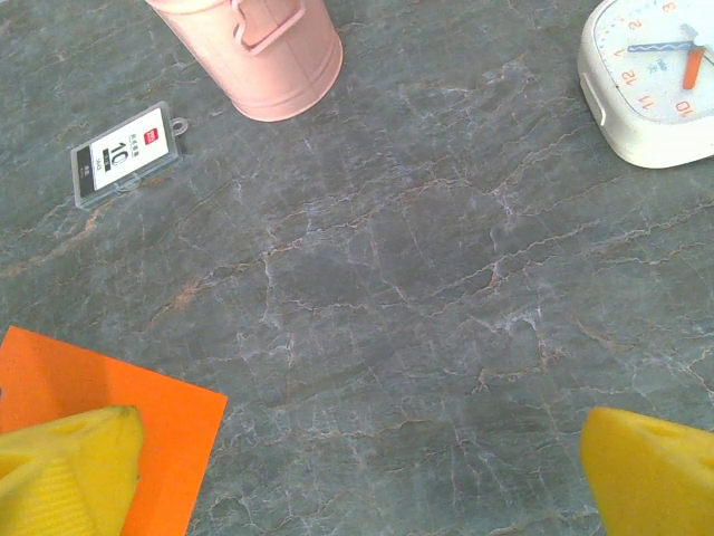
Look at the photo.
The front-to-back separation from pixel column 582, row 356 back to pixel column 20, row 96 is 191 mm.
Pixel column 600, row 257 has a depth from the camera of 223 mm.
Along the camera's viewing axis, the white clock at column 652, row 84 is 209 mm out.
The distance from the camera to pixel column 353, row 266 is 260 mm.
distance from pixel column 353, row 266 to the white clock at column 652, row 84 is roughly 178 mm
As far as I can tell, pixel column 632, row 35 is 217 mm from the camera.
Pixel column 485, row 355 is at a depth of 224 mm.
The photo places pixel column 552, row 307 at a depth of 222 mm.
